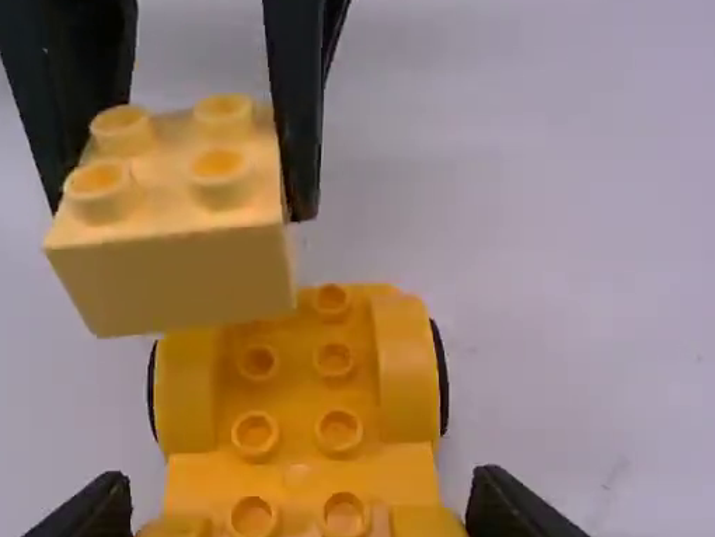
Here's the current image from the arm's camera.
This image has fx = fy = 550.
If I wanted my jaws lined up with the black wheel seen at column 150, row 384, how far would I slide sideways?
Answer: 0.031 m left.
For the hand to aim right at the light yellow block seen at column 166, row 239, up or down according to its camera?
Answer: Up.
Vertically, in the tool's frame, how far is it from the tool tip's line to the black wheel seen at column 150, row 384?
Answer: 0.009 m up.
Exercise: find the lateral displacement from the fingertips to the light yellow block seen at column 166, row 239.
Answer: 0.018 m left.
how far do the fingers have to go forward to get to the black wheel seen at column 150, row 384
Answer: Roughly 0.023 m.
